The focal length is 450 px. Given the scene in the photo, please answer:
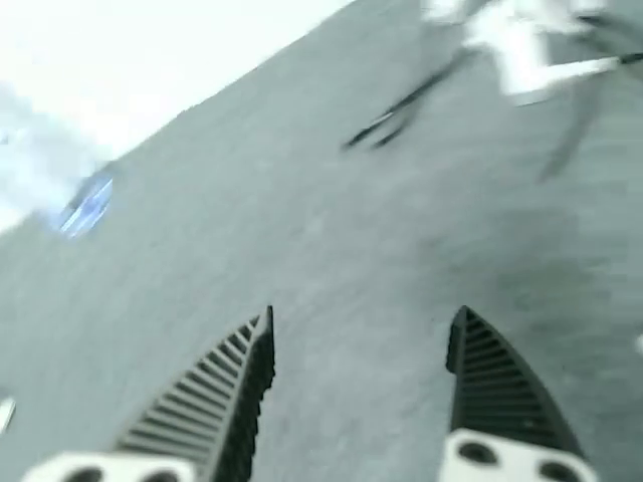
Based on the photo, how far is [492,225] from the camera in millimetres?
303

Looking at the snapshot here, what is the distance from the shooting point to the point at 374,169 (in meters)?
0.356

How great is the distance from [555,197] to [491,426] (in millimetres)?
252

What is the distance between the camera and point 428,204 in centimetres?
32.6

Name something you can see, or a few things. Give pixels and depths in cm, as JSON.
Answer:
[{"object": "blurred bottle", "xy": [85, 206], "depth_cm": 44.4}]

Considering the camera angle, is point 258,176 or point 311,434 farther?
point 258,176

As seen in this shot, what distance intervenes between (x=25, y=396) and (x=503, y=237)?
0.423 m

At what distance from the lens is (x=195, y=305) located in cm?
37.0

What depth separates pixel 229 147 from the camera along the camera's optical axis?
427mm

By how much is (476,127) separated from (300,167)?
0.142m

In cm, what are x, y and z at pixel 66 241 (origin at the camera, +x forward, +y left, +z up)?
(46.5, 25.8, 0.1)

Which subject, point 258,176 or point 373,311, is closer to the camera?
point 373,311

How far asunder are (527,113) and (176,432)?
0.323 metres

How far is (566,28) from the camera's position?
12.46 inches

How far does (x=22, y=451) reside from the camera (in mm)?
382

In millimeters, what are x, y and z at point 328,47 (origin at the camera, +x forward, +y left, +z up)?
(429, -9, 184)

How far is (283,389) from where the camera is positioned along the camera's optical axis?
313mm

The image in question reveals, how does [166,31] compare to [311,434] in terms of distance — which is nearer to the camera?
[311,434]
